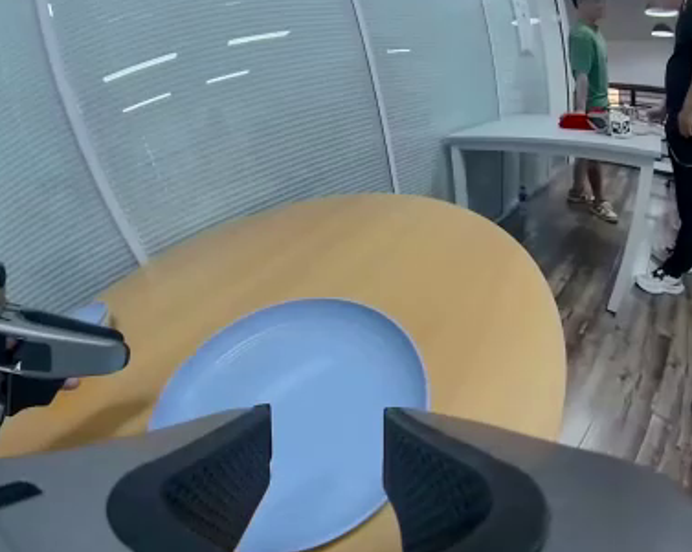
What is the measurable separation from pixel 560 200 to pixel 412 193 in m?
2.00

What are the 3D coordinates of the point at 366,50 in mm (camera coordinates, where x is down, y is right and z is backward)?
(-1006, 112, -1037)

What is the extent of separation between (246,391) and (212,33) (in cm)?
109.3

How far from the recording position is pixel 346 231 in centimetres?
59.7

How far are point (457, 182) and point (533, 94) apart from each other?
154.7cm

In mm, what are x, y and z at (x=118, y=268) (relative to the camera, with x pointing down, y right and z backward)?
(-20, -779, -773)

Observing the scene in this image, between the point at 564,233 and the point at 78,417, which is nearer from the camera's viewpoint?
the point at 78,417

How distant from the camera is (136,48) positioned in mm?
574

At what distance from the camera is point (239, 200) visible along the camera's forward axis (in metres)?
0.96

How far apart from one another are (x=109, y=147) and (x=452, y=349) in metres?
1.04

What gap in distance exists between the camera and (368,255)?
19.24 inches

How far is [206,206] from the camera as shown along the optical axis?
0.90 m

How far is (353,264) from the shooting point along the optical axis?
472mm

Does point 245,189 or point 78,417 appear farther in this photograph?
point 245,189

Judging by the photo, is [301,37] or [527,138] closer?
[301,37]

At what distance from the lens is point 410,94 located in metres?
1.25

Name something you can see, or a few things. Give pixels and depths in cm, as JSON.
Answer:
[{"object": "large light-blue plate", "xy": [287, 395], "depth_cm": 26.8}]

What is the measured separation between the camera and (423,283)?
38.8cm
